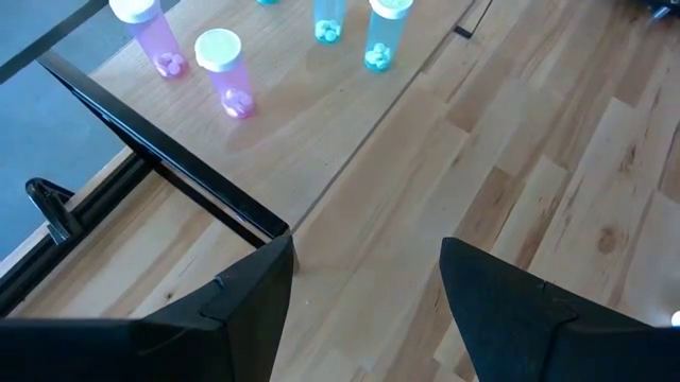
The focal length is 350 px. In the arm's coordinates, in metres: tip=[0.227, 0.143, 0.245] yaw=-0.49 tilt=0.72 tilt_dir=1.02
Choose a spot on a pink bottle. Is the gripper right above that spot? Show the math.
Pink bottle: at (145, 32)
Spot straight below the gripper: (339, 305)
Offset right in the picture ~ -0.133 m
Offset up in the picture ~ 0.154 m
Picture right, in the arm's axes = (cos(yaw), sin(yaw)) = (cos(-0.49), sin(-0.49)) = (0.882, -0.471)
Picture up, in the arm's axes = (-sin(yaw), cos(yaw)) = (0.471, 0.882)
Move = offset right * picture right + offset up * picture up = -0.133 * (0.882, -0.471) + 0.154 * (0.471, 0.882) = (-0.045, 0.198) m
Goal = tip + move = (0.227, 0.143) + (-0.045, 0.198) = (0.182, 0.341) m
Distance to move = sqrt((-0.045)**2 + 0.198**2) = 0.203 m
Lined up (within 0.02 m)? 0.203 >= 0.02, so no
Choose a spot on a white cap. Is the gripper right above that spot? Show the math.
White cap: at (218, 42)
Spot straight below the gripper: (339, 305)
Offset right in the picture ~ -0.079 m
Offset up in the picture ~ 0.131 m
Picture right, in the arm's axes = (cos(yaw), sin(yaw)) = (cos(-0.49), sin(-0.49)) = (0.882, -0.471)
Picture up, in the arm's axes = (-sin(yaw), cos(yaw)) = (0.471, 0.882)
Move = offset right * picture right + offset up * picture up = -0.079 * (0.882, -0.471) + 0.131 * (0.471, 0.882) = (-0.008, 0.153) m
Goal = tip + move = (0.227, 0.143) + (-0.008, 0.153) = (0.219, 0.296) m
Distance to move = sqrt((-0.008)**2 + 0.153**2) = 0.153 m
Lined up (within 0.02 m)? 0.153 >= 0.02, so no
